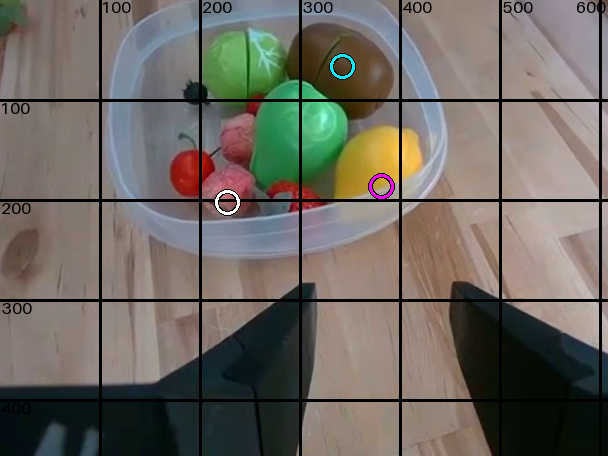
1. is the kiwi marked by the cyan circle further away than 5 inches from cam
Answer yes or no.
yes
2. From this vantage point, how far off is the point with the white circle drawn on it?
8.8 inches
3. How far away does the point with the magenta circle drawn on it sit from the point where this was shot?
8.3 inches
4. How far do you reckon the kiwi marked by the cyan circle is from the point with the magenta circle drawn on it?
2.9 inches
